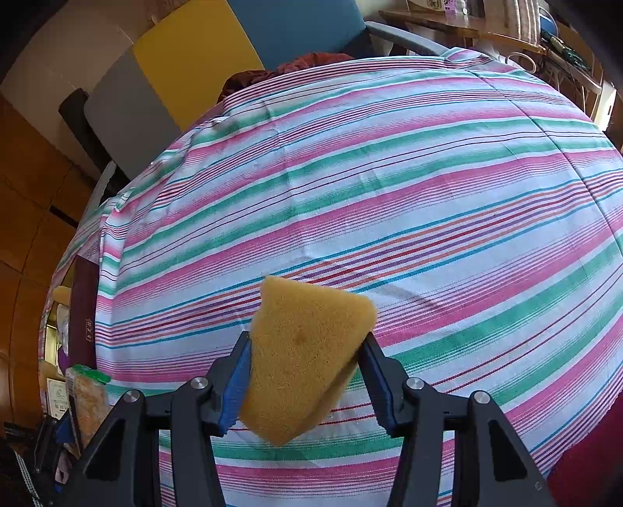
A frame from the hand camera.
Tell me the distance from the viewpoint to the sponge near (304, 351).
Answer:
Approx. 101 millimeters.
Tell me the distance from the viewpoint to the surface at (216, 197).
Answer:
Approx. 243 millimeters.
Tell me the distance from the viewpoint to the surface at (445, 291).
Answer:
Approx. 135 millimeters.
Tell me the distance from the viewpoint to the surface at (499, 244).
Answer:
Approx. 131 millimeters.
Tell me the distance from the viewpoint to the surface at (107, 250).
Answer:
Approx. 280 millimeters.
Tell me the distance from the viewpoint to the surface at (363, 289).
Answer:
Approx. 155 millimeters.
